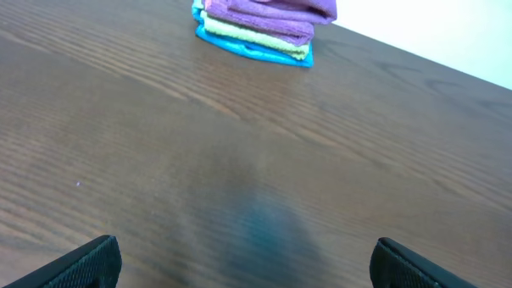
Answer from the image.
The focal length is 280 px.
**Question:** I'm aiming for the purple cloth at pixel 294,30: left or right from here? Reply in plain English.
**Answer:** Relative to my fingers, the purple cloth at pixel 294,30 is on my right.

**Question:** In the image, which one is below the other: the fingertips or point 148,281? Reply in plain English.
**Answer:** Point 148,281 appears below the fingertips in the image.

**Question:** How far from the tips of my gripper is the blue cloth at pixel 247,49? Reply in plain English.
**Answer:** From the fingertips, the distance to the blue cloth at pixel 247,49 comes to 333 millimetres.

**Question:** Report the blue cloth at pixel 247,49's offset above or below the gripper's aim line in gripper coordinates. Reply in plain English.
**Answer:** The up/down offset of the blue cloth at pixel 247,49 from the tool axis, in the gripper frame, is 33 millimetres up.

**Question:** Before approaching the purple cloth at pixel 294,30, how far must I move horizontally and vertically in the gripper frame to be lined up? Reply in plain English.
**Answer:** The in-plane displacement from the gripper axis to the purple cloth at pixel 294,30 amounts to 68 millimetres to the right and 58 millimetres up.

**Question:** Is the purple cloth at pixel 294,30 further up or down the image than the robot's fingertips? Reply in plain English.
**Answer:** In the image, the purple cloth at pixel 294,30 appears further up.

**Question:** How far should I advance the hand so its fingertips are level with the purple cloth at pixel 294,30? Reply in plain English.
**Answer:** Ignoring sideways offset, the purple cloth at pixel 294,30 is ahead of the fingertips along the approach axis by 323 millimetres.

